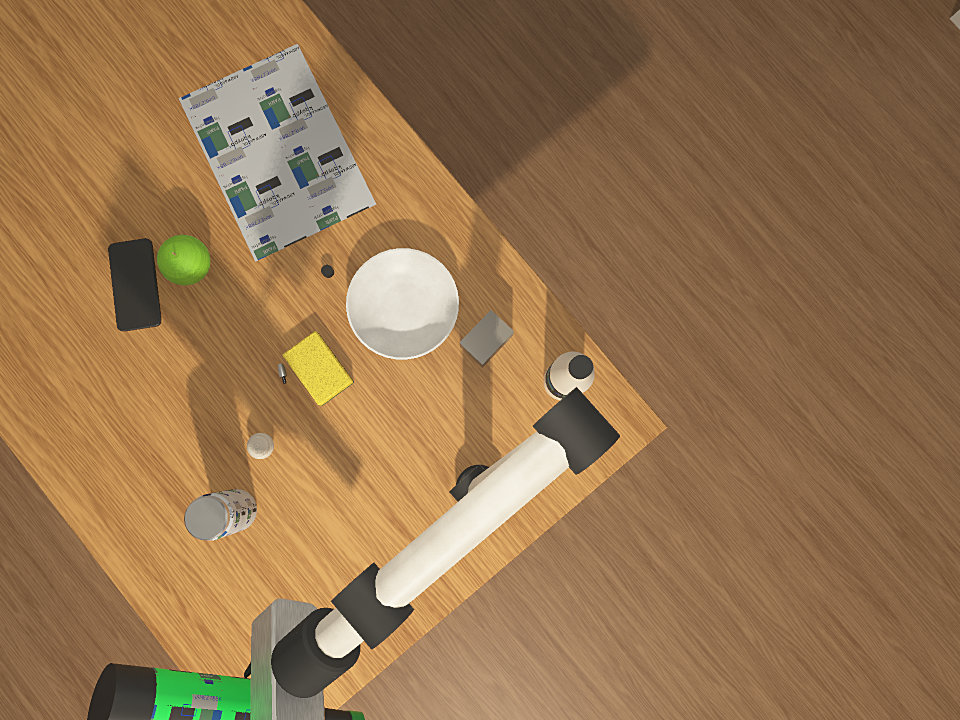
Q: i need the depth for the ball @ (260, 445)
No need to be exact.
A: Roughly 1.2 meters
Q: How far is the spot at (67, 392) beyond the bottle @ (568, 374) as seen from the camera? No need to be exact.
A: Roughly 0.2 meters
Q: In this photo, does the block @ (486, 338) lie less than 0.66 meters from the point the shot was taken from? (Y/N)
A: N
